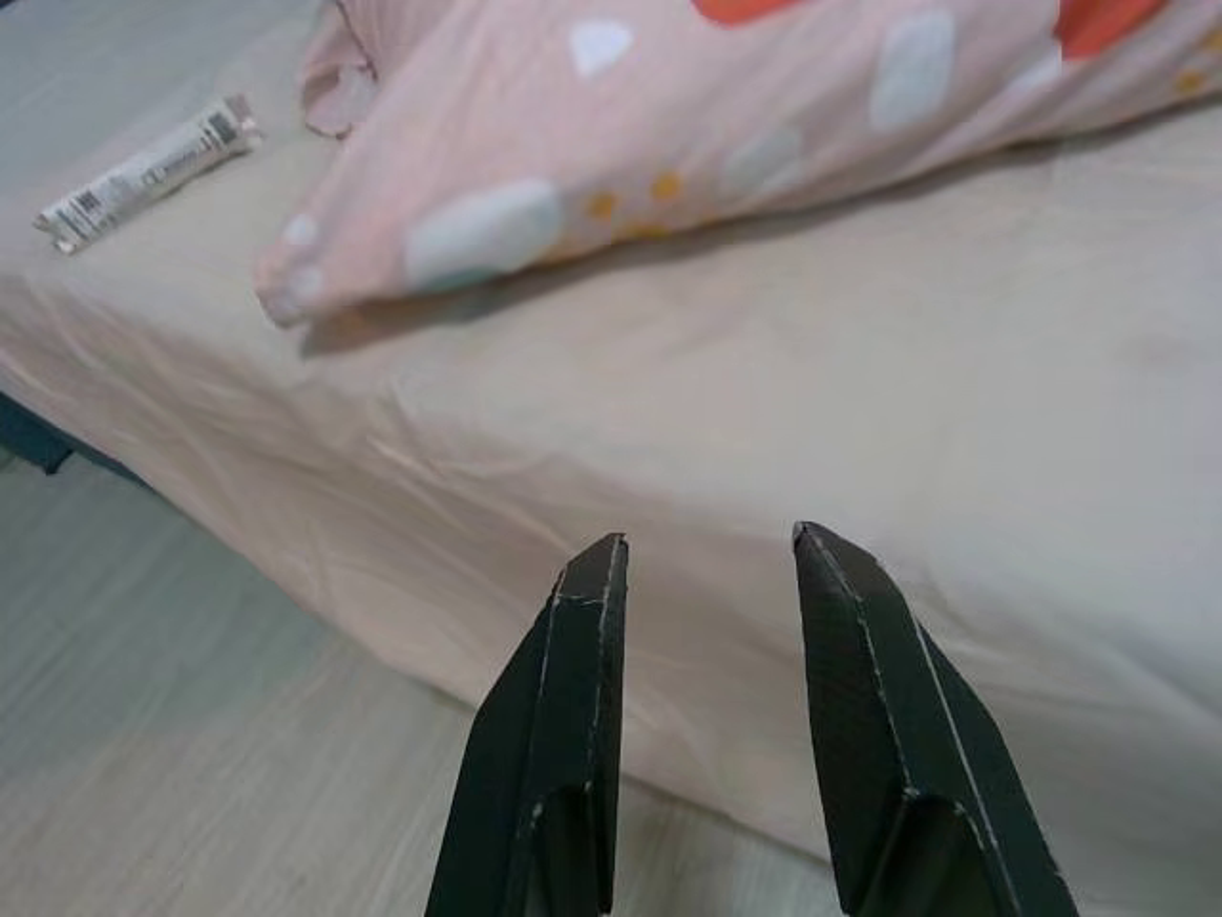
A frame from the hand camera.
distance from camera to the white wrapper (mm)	484
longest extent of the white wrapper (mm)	138
